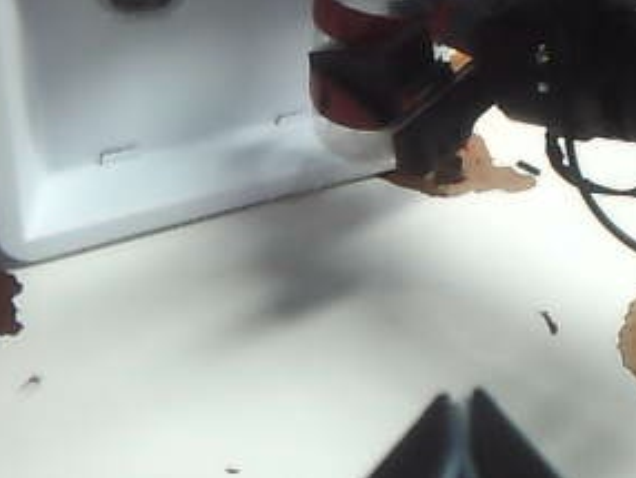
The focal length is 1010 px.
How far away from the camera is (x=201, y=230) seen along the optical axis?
0.563 metres

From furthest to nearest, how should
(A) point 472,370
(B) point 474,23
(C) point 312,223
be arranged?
(C) point 312,223
(A) point 472,370
(B) point 474,23

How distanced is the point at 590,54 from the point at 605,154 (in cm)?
26.7

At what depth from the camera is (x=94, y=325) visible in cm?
50.7

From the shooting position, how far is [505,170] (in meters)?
0.620

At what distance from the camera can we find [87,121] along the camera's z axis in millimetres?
556

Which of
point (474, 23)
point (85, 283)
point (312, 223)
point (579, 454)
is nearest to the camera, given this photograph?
point (474, 23)

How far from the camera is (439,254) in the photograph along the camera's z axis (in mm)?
555

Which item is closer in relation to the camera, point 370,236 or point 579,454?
point 579,454

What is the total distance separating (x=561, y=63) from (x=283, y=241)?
21.4 cm

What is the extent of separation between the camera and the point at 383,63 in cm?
44.0

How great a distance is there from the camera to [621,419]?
0.465 m

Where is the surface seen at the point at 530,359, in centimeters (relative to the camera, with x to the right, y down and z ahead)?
(10.5, 6.0, 49.3)

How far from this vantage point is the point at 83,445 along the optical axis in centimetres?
45.3

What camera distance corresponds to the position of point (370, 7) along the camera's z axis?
44.7cm

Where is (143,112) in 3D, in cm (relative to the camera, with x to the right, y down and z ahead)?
(-9.4, -7.0, 56.7)

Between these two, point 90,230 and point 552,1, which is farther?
point 90,230

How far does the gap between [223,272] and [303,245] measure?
4.7 cm

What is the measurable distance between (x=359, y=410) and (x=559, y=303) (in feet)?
0.429

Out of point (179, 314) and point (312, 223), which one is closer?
point (179, 314)

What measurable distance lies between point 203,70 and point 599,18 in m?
0.250

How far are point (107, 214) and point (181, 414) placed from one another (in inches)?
5.11

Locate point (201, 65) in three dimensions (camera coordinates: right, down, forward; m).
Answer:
(-0.064, -0.096, 0.563)
